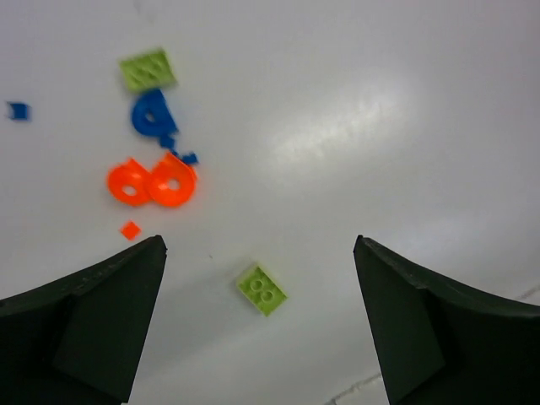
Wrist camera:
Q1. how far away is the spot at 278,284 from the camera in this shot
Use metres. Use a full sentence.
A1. From the viewpoint of this photo, the spot at 278,284 is 0.34 m away.

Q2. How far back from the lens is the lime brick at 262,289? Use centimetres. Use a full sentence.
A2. The lime brick at 262,289 is at a depth of 34 cm.

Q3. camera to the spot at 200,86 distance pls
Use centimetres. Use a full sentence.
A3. The spot at 200,86 has a depth from the camera of 35 cm.

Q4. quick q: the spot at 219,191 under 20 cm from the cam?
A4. Nope.

